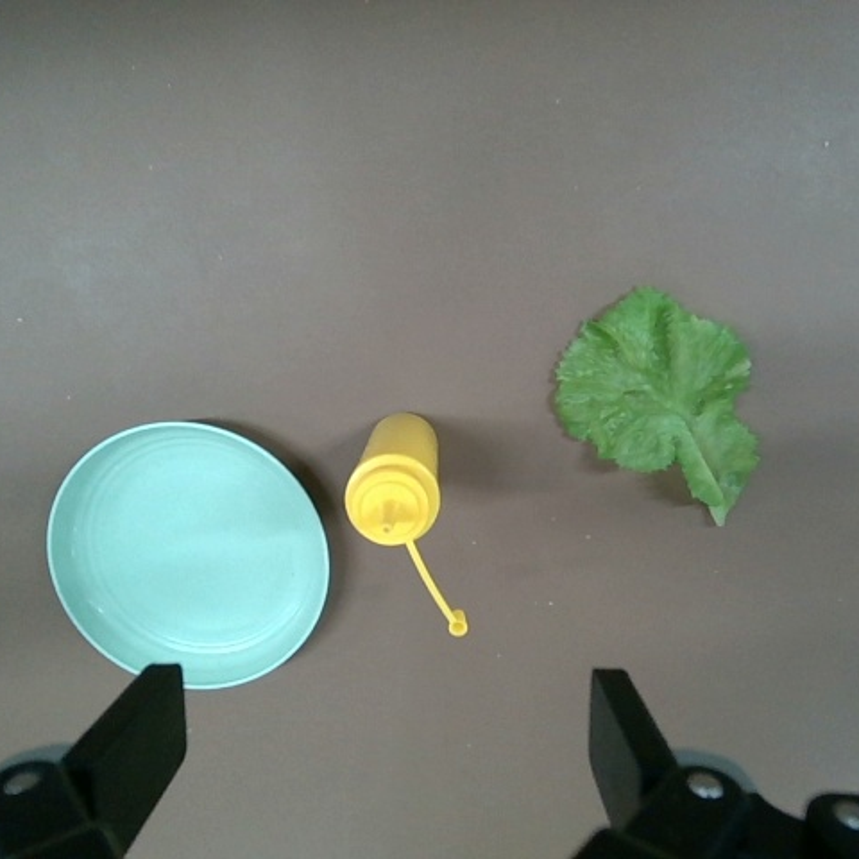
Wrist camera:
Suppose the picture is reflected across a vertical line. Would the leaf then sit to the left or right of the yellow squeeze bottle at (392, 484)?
left
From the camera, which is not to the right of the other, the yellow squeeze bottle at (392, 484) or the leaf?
the yellow squeeze bottle
